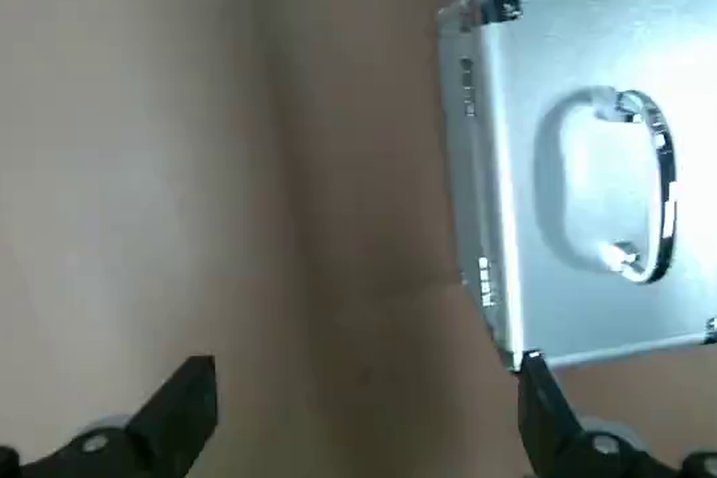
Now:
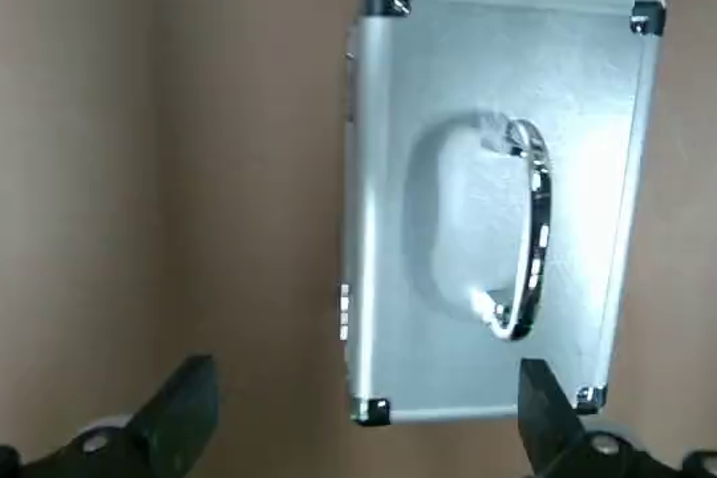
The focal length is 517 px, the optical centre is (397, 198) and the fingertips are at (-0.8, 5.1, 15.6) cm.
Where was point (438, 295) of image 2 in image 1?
[572, 253]
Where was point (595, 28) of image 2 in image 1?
out of view
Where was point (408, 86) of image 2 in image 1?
[525, 78]
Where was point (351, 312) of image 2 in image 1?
[493, 281]
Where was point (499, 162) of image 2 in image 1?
[613, 130]
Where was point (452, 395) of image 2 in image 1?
[593, 338]
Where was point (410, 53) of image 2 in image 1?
[525, 49]
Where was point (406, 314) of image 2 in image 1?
[547, 274]
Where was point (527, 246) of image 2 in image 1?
[659, 199]
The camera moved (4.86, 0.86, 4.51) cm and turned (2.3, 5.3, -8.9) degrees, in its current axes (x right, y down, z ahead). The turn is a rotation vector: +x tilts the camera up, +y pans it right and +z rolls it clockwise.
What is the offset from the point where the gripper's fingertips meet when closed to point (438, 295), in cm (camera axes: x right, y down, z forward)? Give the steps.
Match in image 1: (572, 253)
Lens distortion: small
Corrected for the turn = (572, 253) rotated by (-2.3, -5.3, 8.9) degrees = (509, 295)
Disparity in x = 509 - 438 = 71 px
Pixels from centre = 509 - 397 = 112 px
Depth = (focal length * move right - pixels from centre * move ahead) / disparity = (517 * 4.86 - 112 * 4.51) / 71 = (2512.62 - 505.12) / 71 = 2007.5 / 71 = 28.3 cm
Right of the camera = (x - centre x) * depth / focal length = (438 - 397) * 28.3 / 517 = 2.2 cm
Down from the camera = (y - centre y) * depth / focal length = (295 - 198) * 28.3 / 517 = 5.3 cm
Offset = (right, down, depth) - fingertips = (2.2, 5.3, 28.3) - (-0.8, 5.1, 15.6) = (3.0, 0.2, 12.7) cm
Would closing now pinch that exact spot? no
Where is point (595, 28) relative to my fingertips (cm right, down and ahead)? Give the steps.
Match in image 1: out of view, so can't triangulate
Depth by eye: about 25.9 cm
Right of the camera = (x - centre x) * depth / focal length = (595 - 397) * 25.9 / 517 = 9.9 cm
Down from the camera = (y - centre y) * depth / focal length = (28 - 198) * 25.9 / 517 = -8.5 cm
Offset = (right, down, depth) - fingertips = (9.9, -8.5, 25.9) - (-0.8, 5.1, 15.6) = (10.7, -13.6, 10.3) cm
Would closing now pinch that exact spot? no
